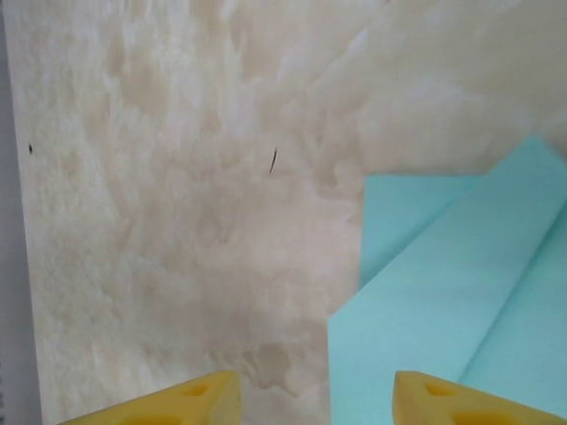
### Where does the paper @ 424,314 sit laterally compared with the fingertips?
right by 0.042 m

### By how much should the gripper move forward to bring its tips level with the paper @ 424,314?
~0.055 m

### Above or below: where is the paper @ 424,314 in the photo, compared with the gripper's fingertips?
above

